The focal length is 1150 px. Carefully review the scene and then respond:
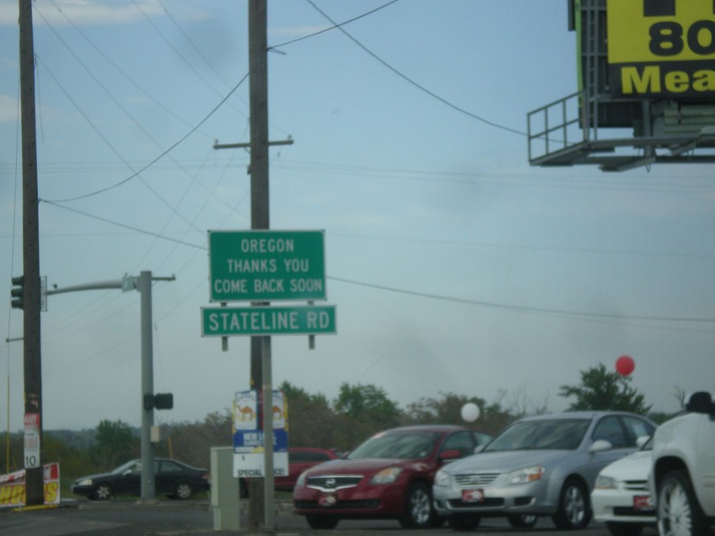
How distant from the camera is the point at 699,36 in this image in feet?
62.9

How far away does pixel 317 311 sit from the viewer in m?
15.4

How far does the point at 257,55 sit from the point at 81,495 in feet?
83.8

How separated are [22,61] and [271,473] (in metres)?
13.5

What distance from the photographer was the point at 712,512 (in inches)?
383

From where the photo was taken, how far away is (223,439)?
189 ft

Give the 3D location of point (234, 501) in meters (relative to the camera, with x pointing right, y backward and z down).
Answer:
(-1.73, -16.11, 3.29)

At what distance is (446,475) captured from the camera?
15.8 metres

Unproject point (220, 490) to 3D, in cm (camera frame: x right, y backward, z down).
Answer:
(-192, -1596, 312)

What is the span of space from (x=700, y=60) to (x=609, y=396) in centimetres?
1709

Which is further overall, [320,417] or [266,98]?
[320,417]

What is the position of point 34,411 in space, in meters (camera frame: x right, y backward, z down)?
(-6.97, -24.56, 3.11)

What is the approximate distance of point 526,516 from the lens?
15745 mm

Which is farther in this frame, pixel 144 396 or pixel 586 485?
pixel 144 396

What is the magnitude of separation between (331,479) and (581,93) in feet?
25.8

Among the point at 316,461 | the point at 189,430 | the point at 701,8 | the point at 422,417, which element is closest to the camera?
the point at 701,8

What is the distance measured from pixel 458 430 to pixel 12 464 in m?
36.8

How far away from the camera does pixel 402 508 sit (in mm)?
16647

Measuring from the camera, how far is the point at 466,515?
615 inches

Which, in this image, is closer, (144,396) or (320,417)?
(144,396)

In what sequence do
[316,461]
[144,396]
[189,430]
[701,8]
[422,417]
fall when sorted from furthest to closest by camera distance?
[189,430]
[422,417]
[316,461]
[144,396]
[701,8]

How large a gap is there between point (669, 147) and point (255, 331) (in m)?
8.66

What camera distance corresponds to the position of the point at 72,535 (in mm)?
16489
